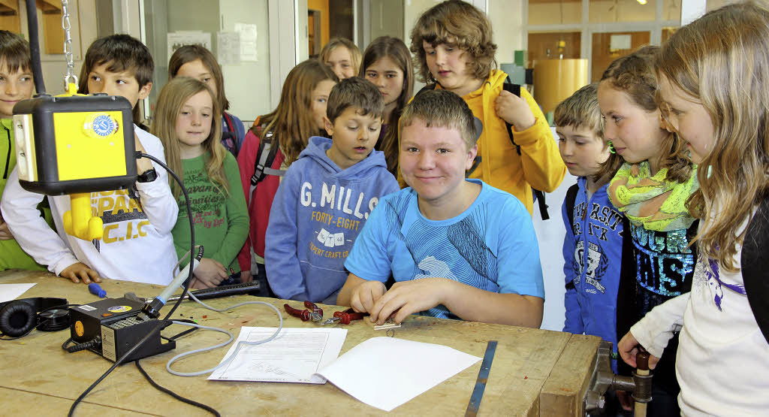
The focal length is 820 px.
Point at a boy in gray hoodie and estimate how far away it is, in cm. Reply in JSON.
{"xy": [327, 197], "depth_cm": 213.0}
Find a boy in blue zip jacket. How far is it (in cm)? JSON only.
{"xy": [590, 220], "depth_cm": 182.6}
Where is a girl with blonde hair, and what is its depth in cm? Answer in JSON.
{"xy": [279, 152], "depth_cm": 245.1}
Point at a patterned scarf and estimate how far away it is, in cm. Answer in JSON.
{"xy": [652, 197], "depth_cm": 162.2}
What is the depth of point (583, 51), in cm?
267.5
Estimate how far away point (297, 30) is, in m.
3.23
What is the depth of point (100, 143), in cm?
124.5
